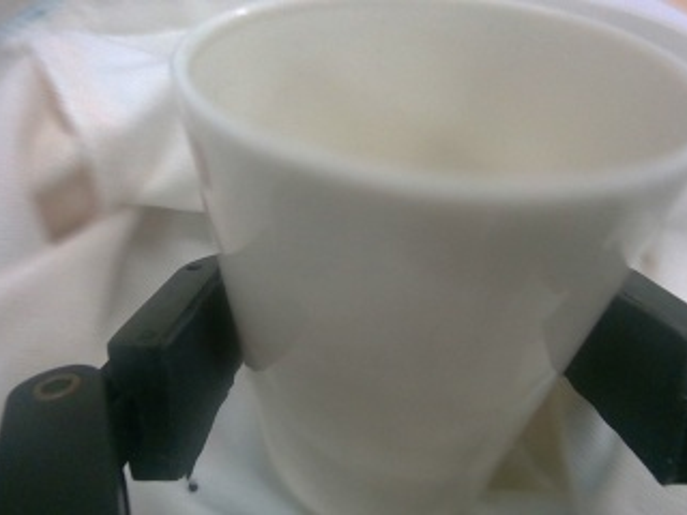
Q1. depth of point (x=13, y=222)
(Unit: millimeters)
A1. 107

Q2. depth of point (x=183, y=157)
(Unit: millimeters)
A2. 138

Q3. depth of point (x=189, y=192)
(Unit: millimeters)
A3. 143

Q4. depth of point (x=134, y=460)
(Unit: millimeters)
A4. 63

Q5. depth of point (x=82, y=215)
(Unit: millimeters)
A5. 124

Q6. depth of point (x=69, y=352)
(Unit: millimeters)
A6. 118

